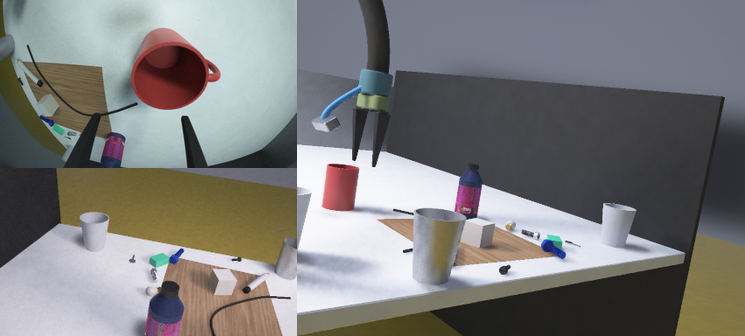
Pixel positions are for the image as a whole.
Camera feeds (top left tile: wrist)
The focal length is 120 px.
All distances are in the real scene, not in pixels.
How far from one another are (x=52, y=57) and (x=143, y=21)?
0.218 meters

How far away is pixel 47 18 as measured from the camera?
144mm

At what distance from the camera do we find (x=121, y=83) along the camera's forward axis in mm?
225

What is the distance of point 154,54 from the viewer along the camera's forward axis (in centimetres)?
18.6

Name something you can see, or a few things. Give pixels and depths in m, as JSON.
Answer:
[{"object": "block", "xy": [58, 129], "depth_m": 0.354}, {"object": "bolt", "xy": [71, 133], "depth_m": 0.361}, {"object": "marker", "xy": [30, 73], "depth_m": 0.206}, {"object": "mug", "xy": [170, 71], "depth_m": 0.186}, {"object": "bottle", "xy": [113, 151], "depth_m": 0.280}, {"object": "cube", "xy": [47, 105], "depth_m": 0.238}]

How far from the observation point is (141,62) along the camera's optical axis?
151 mm

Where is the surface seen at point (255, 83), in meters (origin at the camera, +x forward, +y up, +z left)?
(0.209, 0.002, -0.277)

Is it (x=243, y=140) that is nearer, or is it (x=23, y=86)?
(x=23, y=86)

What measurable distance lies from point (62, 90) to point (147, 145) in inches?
13.01

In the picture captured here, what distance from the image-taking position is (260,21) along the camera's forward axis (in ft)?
0.420

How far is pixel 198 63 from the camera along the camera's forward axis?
0.112 meters

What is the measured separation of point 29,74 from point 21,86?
2090mm

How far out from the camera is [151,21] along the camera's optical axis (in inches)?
6.25

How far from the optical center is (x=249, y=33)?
0.484ft

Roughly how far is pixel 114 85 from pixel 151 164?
52.9 cm

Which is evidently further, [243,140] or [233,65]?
[243,140]

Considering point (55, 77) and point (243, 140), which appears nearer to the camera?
point (55, 77)

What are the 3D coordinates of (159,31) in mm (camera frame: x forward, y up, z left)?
(132, 65, -14)
